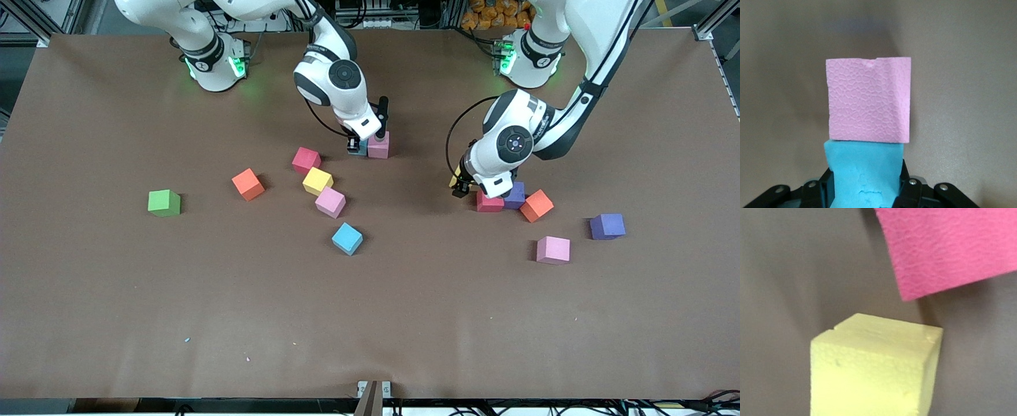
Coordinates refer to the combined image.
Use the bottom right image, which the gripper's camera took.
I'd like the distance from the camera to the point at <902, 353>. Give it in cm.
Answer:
Around 15.7cm.
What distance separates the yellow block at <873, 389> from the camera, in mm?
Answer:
Around 159mm.
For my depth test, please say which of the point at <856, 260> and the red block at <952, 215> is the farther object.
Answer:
The point at <856, 260>.
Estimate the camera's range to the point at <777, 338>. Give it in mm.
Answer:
Around 246mm.
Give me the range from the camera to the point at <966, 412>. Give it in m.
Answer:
Around 0.212m.
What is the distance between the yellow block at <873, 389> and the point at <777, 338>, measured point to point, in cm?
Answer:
Around 11.5cm.
